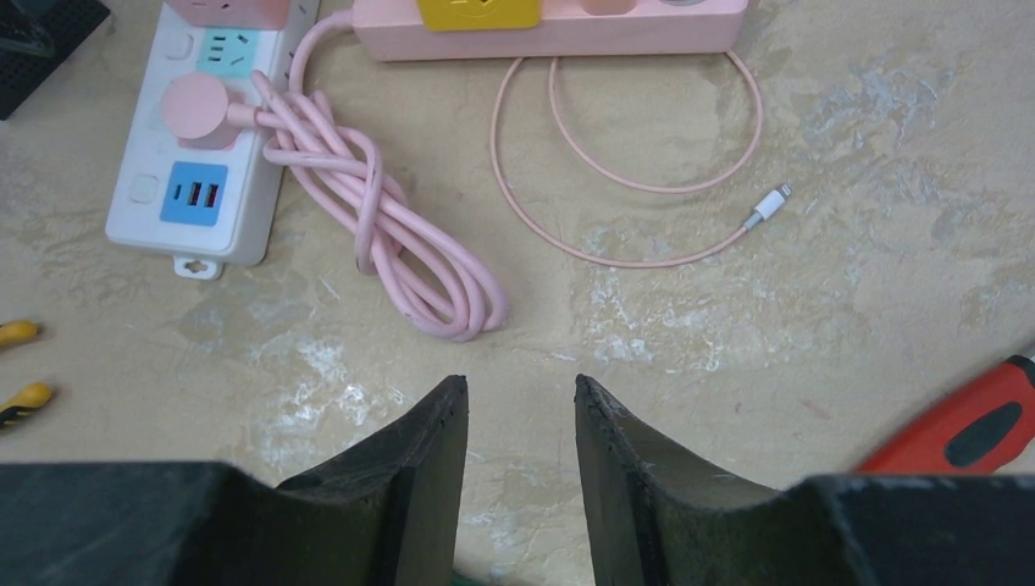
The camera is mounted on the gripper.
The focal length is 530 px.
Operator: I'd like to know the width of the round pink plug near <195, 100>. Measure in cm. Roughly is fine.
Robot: About 4 centimeters.
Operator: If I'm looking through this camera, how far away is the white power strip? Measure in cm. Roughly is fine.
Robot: About 28 centimeters.
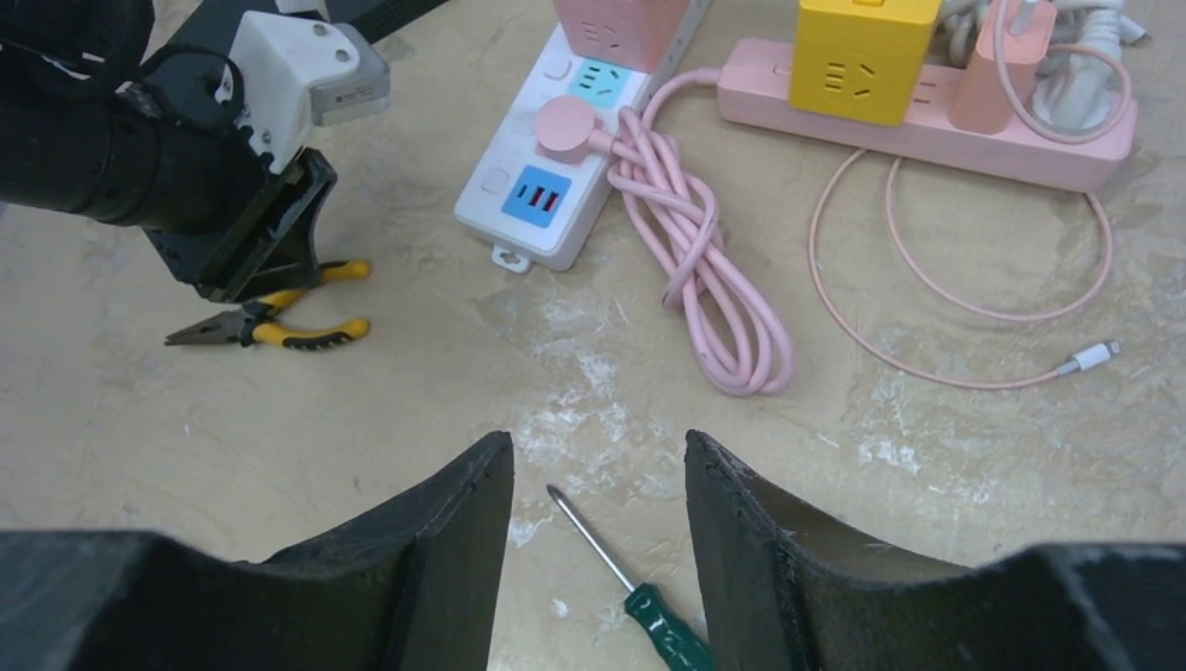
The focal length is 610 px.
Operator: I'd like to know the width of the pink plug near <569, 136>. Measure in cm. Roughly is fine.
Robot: About 4 centimeters.
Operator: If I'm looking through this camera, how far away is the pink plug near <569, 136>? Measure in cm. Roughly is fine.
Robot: About 35 centimeters.
